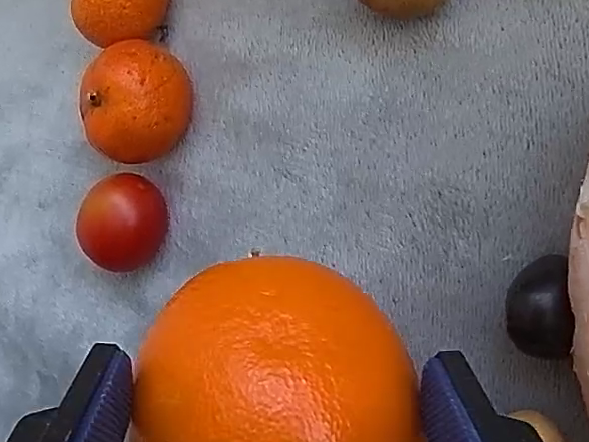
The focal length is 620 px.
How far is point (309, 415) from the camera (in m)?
0.103
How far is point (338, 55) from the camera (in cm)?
17.4
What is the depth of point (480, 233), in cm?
14.8
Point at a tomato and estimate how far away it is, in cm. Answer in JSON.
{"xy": [118, 219], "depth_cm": 19.9}
